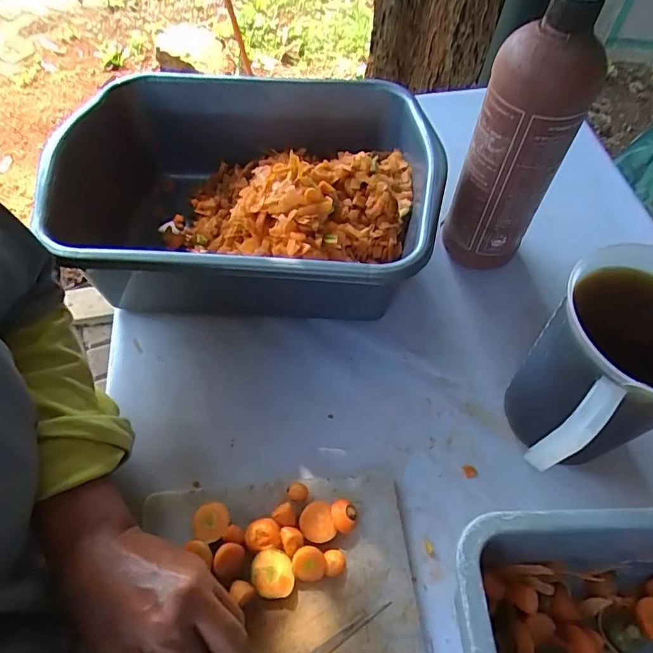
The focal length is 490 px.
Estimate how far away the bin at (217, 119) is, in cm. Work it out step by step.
Edge pixels: (34, 190), (442, 206)
Real size ≈ 41.1 cm
Size in the image = √((442 - 34)² + (206 - 190)²) = 408 px
Distance = focal length × real size / size in the image = 490 × 41.1 / 408 = 49.4 cm
